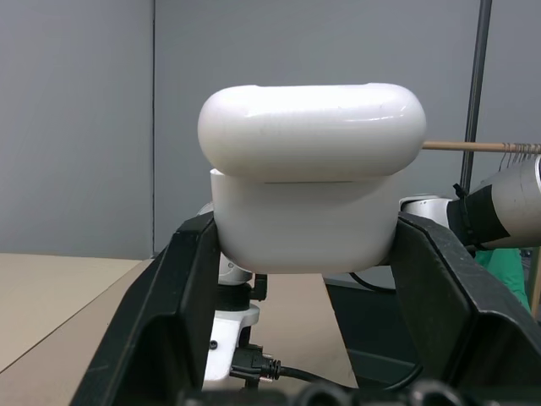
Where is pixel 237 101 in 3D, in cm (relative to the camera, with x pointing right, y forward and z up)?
(-0.8, 7.2, 2.2)

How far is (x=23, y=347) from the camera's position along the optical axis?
1.357ft

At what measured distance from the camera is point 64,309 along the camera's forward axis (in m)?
0.516

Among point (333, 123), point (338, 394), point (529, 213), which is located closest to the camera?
point (338, 394)

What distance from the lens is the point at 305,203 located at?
0.282 ft

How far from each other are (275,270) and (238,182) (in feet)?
0.091

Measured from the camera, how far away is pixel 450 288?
0.208 ft

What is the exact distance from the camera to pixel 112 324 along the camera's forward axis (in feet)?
0.205

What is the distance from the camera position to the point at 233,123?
7.1 cm

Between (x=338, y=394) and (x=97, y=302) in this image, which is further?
(x=97, y=302)

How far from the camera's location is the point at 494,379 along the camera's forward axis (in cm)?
6.3

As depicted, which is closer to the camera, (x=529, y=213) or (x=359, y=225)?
(x=359, y=225)

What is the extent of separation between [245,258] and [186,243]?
20 mm

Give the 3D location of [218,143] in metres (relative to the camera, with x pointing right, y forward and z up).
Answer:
(-0.012, 0.073, 0.013)

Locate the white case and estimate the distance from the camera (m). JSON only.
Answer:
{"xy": [309, 181], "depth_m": 0.080}

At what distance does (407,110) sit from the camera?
0.072m

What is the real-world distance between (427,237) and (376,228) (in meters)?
0.012

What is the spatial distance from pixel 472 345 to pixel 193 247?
0.199ft
